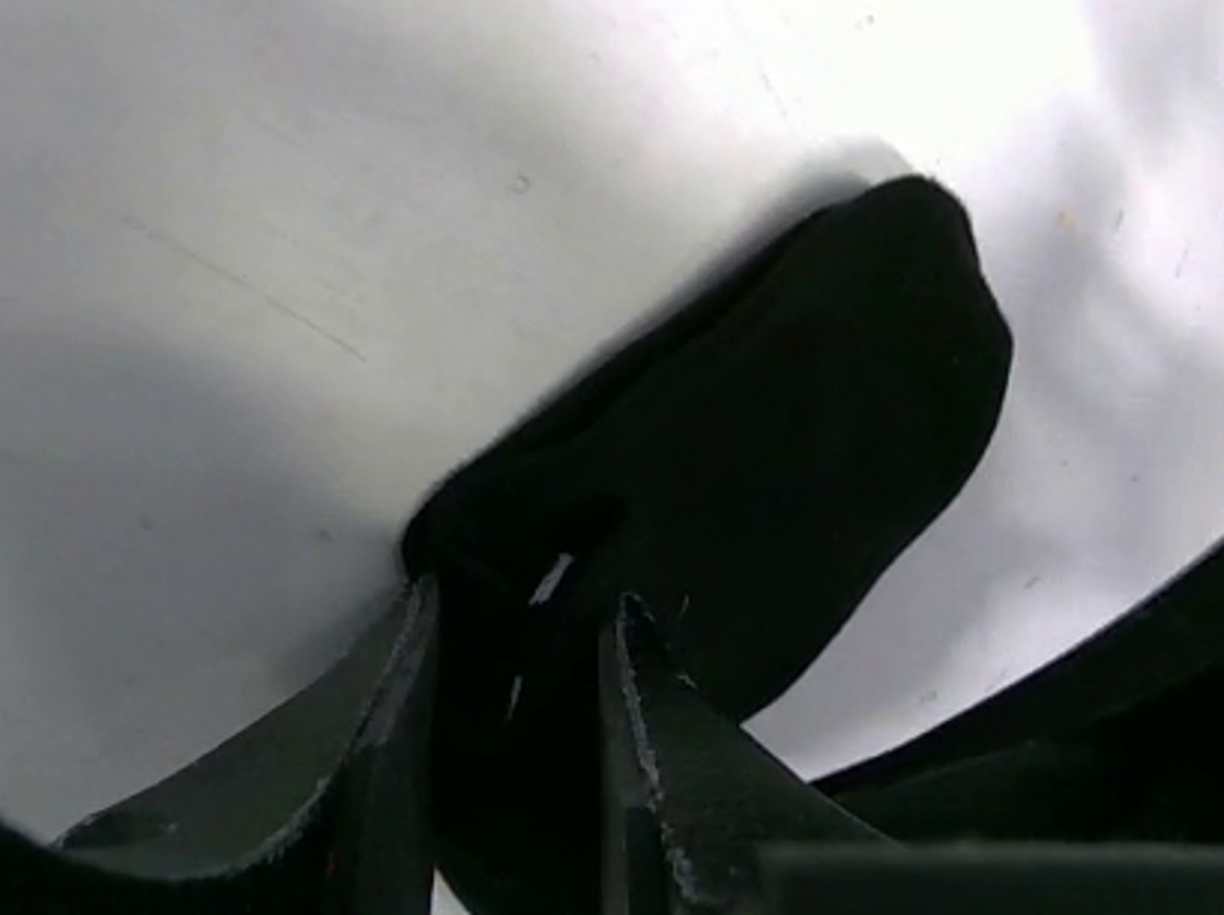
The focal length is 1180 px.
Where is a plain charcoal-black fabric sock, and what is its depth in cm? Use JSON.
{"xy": [734, 476], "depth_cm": 17.7}
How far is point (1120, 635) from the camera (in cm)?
17.0
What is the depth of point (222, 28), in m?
0.111
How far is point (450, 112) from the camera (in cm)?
13.0
